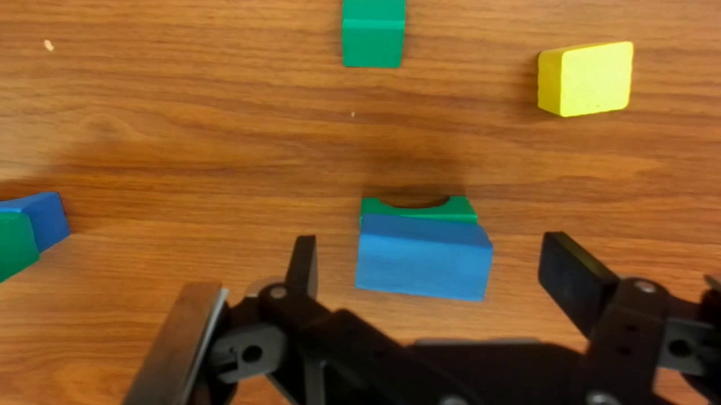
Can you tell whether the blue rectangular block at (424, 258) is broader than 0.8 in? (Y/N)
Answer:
Y
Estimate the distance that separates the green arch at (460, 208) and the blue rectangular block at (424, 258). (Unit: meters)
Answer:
0.047
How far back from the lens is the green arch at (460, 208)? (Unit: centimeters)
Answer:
22.1
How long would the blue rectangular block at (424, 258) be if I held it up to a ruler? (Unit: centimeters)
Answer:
6.0
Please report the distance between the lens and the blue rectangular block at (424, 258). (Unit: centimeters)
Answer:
18.8
